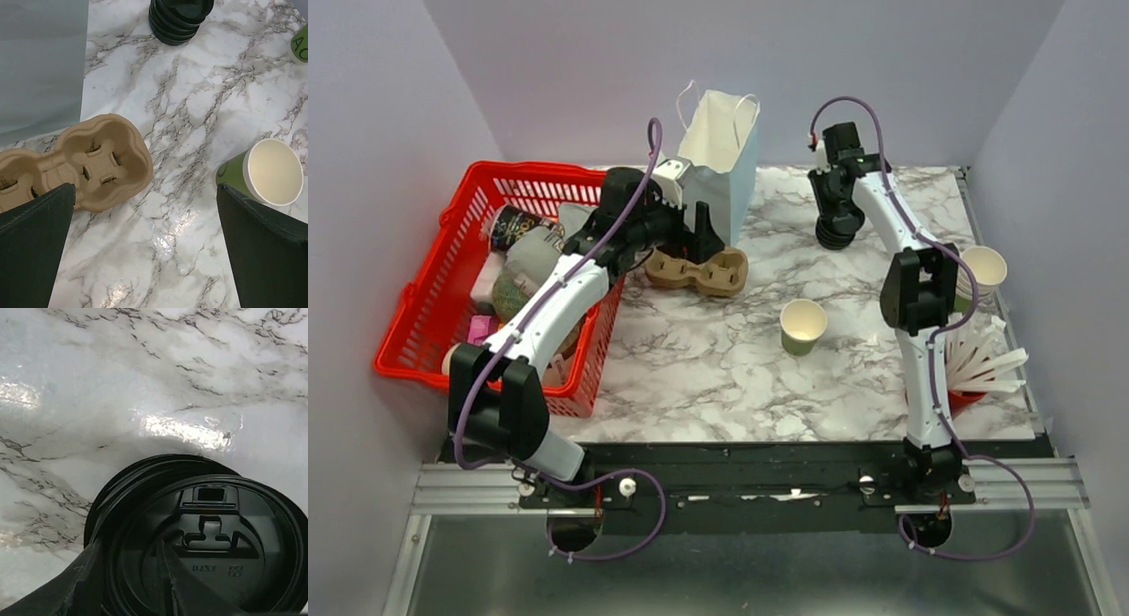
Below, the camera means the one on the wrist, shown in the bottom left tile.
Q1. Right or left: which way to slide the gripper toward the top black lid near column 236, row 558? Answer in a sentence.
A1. From the hand's current position, the top black lid near column 236, row 558 is to the right.

